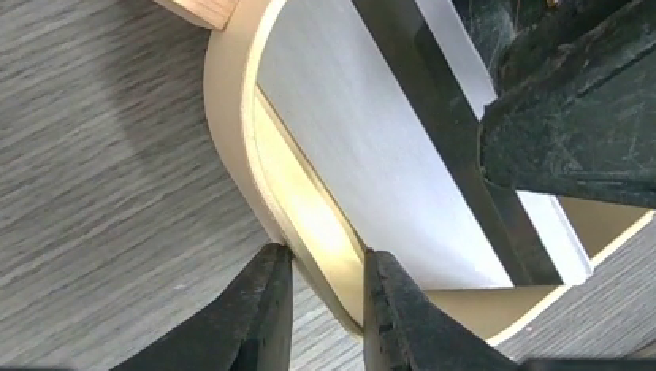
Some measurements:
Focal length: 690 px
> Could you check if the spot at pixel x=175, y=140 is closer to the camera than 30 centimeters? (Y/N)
Y
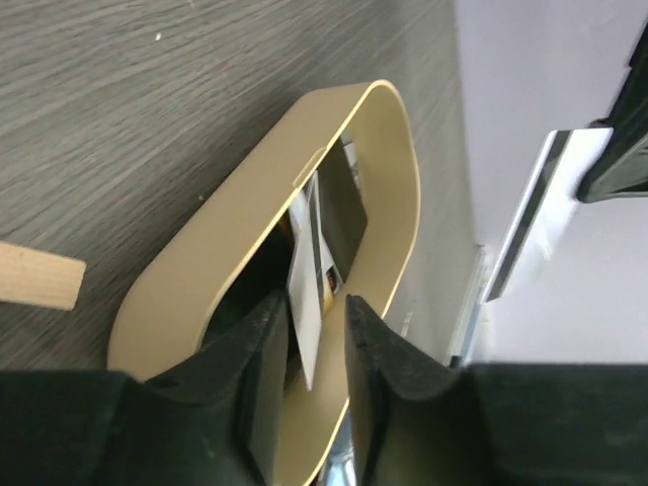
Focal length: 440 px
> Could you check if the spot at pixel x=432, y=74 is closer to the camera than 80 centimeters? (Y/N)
Y
